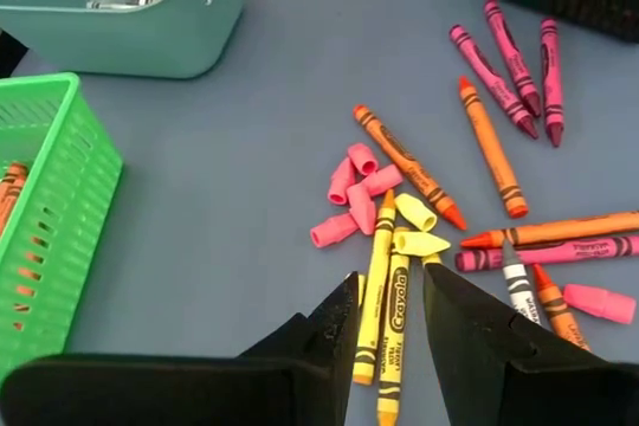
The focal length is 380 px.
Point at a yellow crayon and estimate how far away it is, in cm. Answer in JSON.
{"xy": [365, 359], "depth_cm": 15.9}
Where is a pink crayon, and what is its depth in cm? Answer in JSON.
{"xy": [507, 99], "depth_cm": 20.7}
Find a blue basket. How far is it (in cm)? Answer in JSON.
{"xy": [160, 39], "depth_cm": 22.0}
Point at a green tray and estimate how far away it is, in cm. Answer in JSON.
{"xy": [31, 123], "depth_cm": 21.0}
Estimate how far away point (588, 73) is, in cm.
21.5
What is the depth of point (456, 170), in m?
0.199
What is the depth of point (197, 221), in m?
0.207
